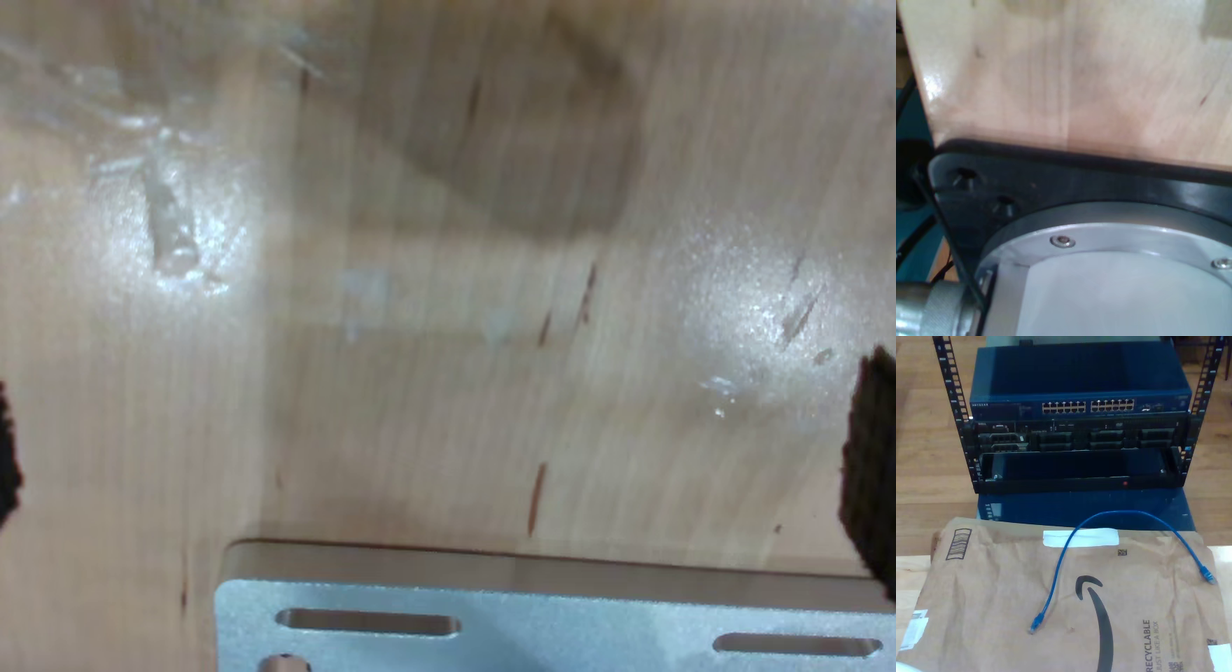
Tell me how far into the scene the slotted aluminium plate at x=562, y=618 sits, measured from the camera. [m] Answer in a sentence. Its depth is about 0.131 m.
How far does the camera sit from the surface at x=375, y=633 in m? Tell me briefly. Roughly 0.131 m from the viewpoint.
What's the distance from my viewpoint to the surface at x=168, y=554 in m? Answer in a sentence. It's roughly 0.129 m from the lens.
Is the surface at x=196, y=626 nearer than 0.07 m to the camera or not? No.
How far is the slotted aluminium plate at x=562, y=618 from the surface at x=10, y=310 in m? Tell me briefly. 0.088 m or so.
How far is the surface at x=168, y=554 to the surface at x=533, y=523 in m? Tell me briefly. Best guess: 0.055 m.
